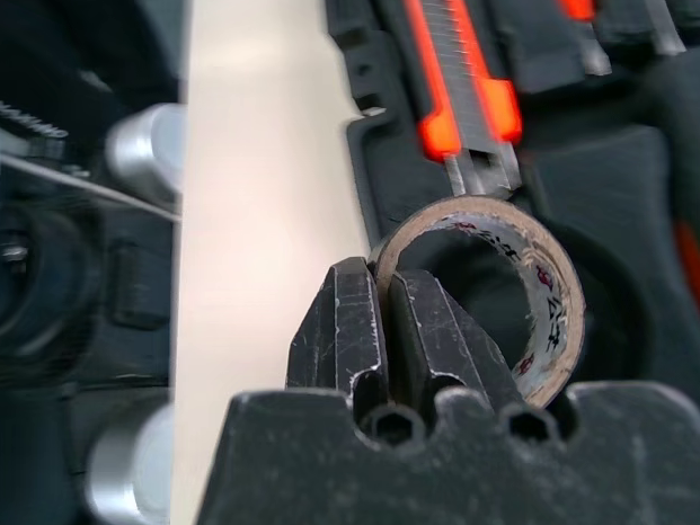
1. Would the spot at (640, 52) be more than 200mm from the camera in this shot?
no
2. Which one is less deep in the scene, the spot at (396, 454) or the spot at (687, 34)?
the spot at (396, 454)
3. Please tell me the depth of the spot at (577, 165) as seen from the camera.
118mm
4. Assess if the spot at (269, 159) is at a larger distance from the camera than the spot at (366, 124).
yes
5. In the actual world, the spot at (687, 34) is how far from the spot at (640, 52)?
11mm
